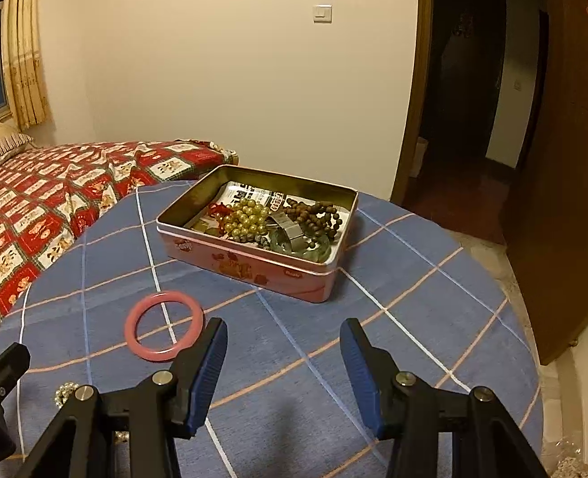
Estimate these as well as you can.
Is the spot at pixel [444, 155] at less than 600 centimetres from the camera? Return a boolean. True
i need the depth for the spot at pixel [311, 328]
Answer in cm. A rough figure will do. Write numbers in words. Twenty-three centimetres.
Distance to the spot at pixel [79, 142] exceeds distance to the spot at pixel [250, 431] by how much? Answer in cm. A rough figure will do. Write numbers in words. One hundred fifty-four centimetres.
